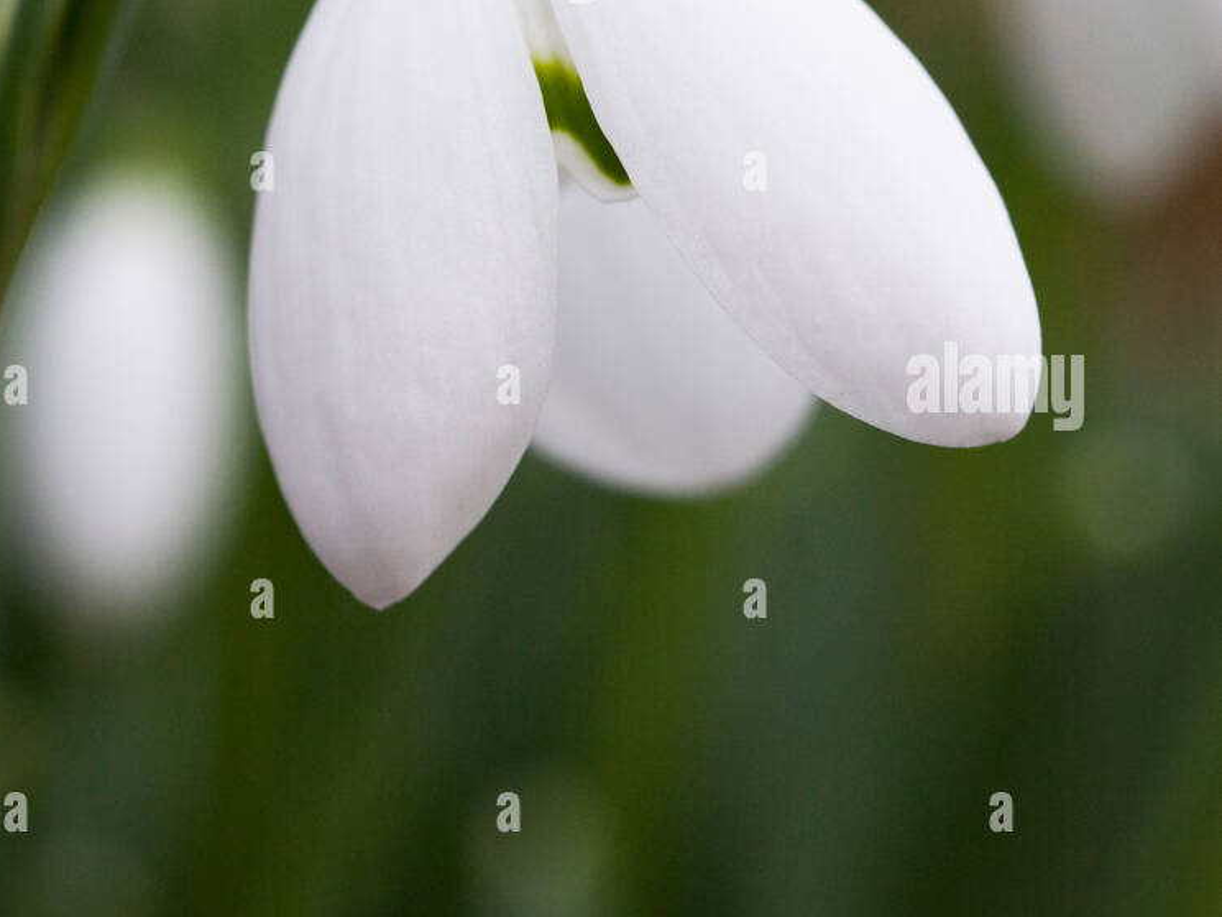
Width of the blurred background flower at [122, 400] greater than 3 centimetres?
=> No.
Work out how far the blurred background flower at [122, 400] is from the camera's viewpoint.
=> 18.7 centimetres.
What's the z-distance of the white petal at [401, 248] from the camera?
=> 10.2 centimetres.
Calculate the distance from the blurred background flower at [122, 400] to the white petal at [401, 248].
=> 8.7 centimetres.
